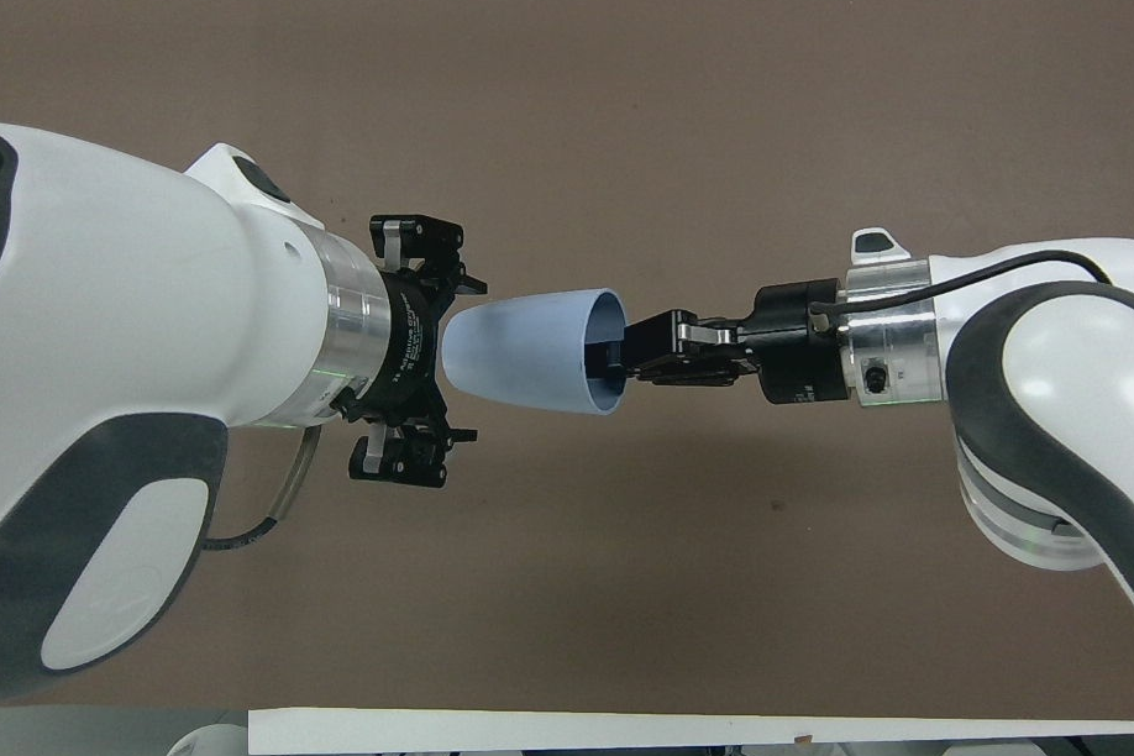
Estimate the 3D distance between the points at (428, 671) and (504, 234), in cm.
43.6
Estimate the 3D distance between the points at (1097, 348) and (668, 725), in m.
0.63
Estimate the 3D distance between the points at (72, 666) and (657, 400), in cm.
61.4
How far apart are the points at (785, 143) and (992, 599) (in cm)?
50.2
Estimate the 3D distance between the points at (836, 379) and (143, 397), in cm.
36.0
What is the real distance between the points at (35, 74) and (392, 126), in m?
0.38
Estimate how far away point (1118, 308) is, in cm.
34.6
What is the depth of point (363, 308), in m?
0.34
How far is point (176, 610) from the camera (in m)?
0.81
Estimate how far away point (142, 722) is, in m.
1.57
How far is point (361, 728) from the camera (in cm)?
81.8
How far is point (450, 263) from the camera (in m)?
0.49
